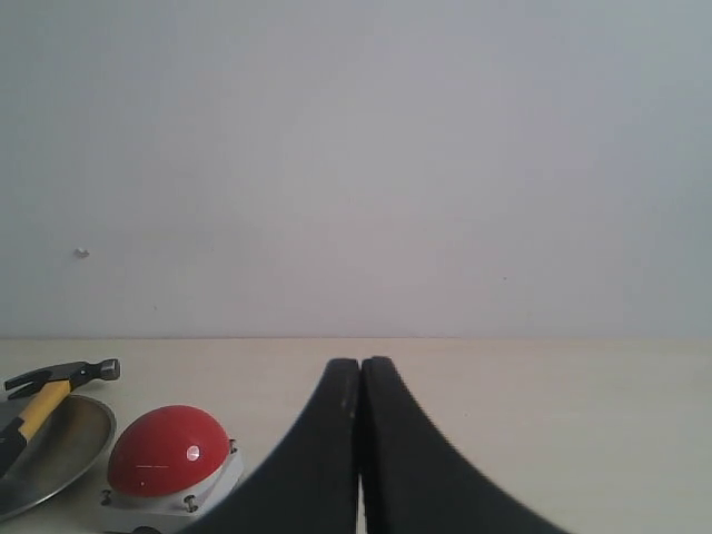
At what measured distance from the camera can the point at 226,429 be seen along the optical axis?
0.542 meters

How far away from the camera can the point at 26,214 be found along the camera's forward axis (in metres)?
0.724

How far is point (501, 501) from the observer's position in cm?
6.7

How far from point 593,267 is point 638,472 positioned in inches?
10.55

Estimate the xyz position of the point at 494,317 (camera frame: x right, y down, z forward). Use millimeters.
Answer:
(178, 94, 699)

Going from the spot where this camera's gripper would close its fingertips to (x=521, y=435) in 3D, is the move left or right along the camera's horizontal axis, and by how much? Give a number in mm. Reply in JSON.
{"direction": "right", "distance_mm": 153}

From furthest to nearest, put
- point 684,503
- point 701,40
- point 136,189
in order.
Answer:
point 136,189, point 701,40, point 684,503

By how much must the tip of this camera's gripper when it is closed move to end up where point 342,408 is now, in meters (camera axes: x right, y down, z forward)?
(-0.004, -0.006, -0.028)

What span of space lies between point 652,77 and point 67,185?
70.1 centimetres

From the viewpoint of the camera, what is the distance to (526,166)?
2.083ft

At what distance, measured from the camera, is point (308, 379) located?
2.058ft

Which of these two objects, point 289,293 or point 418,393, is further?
point 289,293

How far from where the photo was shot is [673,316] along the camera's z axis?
676 millimetres

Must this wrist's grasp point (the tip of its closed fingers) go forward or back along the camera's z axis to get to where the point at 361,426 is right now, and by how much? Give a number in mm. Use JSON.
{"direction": "back", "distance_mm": 21}

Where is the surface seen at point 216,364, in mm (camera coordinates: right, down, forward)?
(-169, 147, 674)

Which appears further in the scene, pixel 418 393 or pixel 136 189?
pixel 136 189

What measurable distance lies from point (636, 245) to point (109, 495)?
59.9 centimetres

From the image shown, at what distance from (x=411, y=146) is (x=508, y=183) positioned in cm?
12.2

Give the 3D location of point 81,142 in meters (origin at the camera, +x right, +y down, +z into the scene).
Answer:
(-0.337, -0.125, 0.685)

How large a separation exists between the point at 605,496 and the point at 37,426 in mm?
497

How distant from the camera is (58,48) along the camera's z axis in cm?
64.9

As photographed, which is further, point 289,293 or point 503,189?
point 289,293

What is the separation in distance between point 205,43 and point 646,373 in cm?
61.6

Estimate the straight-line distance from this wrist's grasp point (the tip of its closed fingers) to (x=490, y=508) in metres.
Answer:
0.057

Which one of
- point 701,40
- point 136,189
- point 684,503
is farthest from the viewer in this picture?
point 136,189

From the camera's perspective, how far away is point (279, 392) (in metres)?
0.604

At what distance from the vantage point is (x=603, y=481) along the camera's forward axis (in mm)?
450
